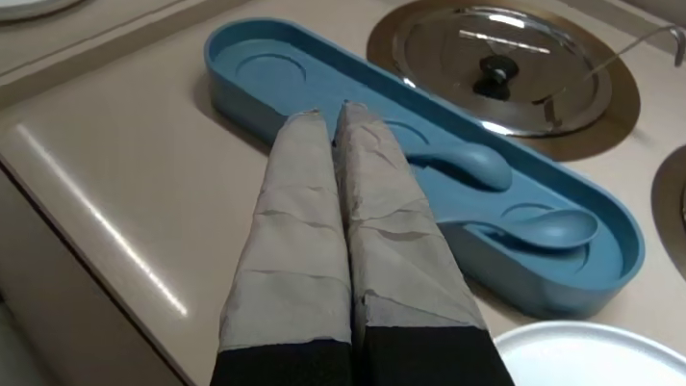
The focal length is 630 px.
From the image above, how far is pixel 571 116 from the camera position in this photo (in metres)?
0.664

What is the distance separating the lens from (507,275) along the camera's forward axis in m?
0.496

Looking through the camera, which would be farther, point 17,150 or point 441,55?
point 441,55

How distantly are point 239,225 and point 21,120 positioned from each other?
26.3 cm

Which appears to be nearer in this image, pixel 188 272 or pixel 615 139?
pixel 188 272

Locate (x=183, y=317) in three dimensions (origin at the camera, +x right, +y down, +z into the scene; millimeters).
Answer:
(-120, 93, 462)

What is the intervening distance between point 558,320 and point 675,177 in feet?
0.726

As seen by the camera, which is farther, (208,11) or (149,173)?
(208,11)

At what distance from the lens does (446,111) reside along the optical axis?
0.590 metres

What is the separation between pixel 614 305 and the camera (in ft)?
1.682

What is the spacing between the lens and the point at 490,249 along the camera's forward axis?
494 millimetres

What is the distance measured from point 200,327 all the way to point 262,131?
0.703 feet

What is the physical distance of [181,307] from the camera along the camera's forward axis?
46.9 centimetres

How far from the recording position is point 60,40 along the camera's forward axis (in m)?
0.641

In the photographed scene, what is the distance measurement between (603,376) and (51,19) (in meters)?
0.640

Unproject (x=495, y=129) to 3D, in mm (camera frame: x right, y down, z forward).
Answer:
(145, -62, 630)

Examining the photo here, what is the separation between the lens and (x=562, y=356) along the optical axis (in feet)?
1.563

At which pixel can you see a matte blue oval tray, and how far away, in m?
[266,68], 0.637 m
